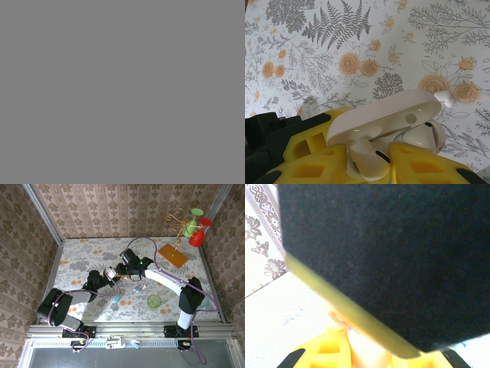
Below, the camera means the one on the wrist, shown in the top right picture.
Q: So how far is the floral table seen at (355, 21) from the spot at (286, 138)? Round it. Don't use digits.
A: twenty-six centimetres
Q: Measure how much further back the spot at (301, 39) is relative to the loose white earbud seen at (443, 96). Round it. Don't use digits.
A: thirteen centimetres
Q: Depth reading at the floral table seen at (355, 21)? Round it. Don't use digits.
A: thirty centimetres
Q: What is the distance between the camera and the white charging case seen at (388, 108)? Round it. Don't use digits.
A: eight centimetres
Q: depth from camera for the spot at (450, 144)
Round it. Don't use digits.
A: twenty-three centimetres
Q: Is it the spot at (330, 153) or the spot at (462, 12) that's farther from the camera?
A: the spot at (462, 12)
